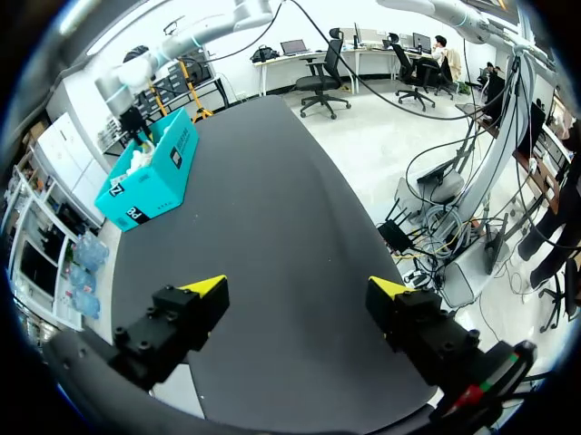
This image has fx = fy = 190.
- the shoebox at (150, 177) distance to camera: 35 centimeters
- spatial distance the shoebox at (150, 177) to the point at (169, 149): 12 centimeters
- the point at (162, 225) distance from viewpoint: 43 centimeters
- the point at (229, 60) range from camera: 217 centimeters
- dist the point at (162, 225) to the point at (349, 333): 50 centimeters
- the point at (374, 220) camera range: 106 centimeters
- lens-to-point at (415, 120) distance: 184 centimeters
